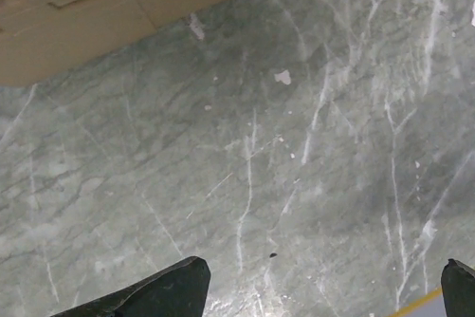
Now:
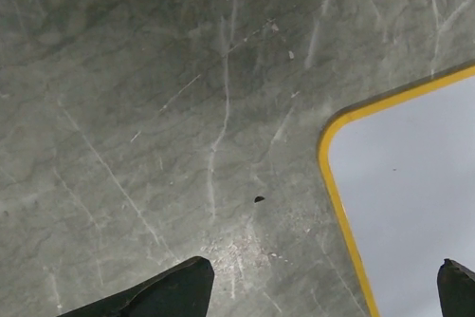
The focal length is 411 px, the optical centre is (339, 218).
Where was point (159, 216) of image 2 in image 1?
hidden
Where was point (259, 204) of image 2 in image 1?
[273, 259]
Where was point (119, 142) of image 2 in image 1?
[179, 219]
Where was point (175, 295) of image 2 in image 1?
on the gripper
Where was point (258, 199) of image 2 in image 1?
[272, 255]
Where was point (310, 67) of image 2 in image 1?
[305, 163]
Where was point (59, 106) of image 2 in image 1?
[142, 198]
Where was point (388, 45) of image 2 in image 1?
[359, 144]
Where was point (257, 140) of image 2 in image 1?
[271, 214]
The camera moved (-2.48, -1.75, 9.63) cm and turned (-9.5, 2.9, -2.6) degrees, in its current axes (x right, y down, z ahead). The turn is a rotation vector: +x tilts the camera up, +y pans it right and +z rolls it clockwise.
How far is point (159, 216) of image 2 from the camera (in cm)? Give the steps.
In image 1: hidden, so can't triangulate
Depth ≈ 23.6 cm
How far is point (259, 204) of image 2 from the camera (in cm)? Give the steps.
In image 1: (273, 259)
Lens distortion: small
With the camera's turn undone = (273, 259) rotated by (9.5, -2.9, 2.6) degrees = (251, 187)
Shift in y = 187 − 204 = -17 px
Pixels from centre = 187 − 218 = -31 px
Depth = (focal length × move down − pixels from centre × move ahead) ÷ shift = (411 × (-1.75) − (-31) × 9.63) ÷ (-17) = (-719.25 − (-298.53)) ÷ (-17) = -420.72 ÷ (-17) = 24.7 cm
